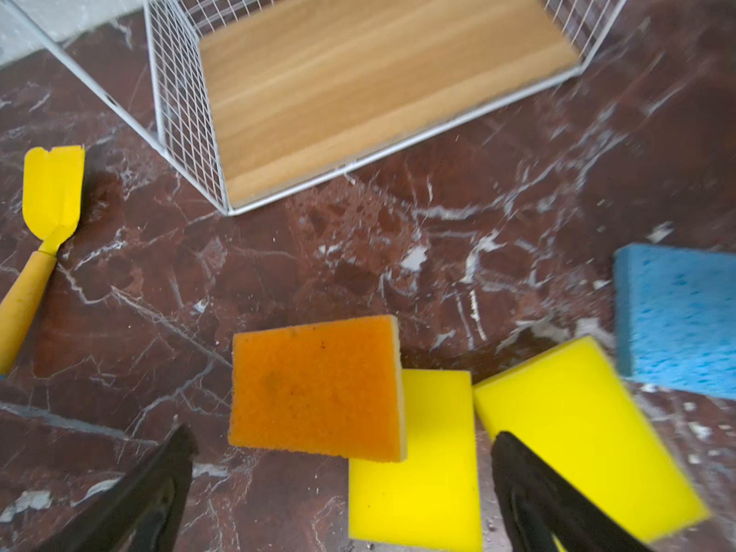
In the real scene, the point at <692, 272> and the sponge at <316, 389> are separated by 0.23 metres, point to point.
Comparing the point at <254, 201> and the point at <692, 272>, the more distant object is the point at <254, 201>.
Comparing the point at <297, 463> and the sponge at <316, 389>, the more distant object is the point at <297, 463>.
